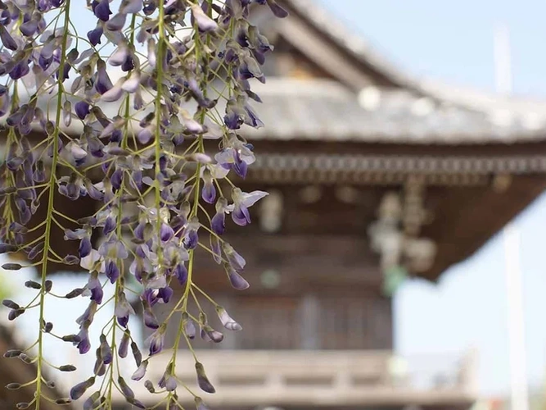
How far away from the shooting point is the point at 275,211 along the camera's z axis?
742 centimetres

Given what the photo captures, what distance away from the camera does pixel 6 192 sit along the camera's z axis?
1.24m

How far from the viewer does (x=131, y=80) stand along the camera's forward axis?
114 centimetres

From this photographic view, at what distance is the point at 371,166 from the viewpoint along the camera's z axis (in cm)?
686

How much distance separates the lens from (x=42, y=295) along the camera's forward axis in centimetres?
121

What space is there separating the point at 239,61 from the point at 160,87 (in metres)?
0.19

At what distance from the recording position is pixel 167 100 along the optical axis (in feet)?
3.78

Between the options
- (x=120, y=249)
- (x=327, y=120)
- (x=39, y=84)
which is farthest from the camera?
(x=327, y=120)

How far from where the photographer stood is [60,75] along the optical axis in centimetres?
122

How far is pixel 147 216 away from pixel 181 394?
19.1 feet

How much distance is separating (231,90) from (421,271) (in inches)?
329

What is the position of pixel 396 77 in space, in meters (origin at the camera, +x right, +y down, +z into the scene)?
(1.13, -1.16, 8.22)

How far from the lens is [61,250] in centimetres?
920

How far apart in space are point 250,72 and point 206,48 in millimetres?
82

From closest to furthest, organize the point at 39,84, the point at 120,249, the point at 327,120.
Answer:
the point at 120,249
the point at 39,84
the point at 327,120

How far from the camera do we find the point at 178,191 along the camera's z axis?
3.91ft

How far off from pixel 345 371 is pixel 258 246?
1251mm

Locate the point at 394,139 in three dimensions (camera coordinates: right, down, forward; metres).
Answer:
(0.93, -0.50, 6.90)

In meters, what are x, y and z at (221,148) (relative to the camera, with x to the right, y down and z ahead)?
(-0.07, -0.08, 1.27)

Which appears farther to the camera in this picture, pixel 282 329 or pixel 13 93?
pixel 282 329

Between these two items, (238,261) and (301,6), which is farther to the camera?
(301,6)

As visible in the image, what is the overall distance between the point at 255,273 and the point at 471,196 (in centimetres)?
191

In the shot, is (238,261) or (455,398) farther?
(455,398)
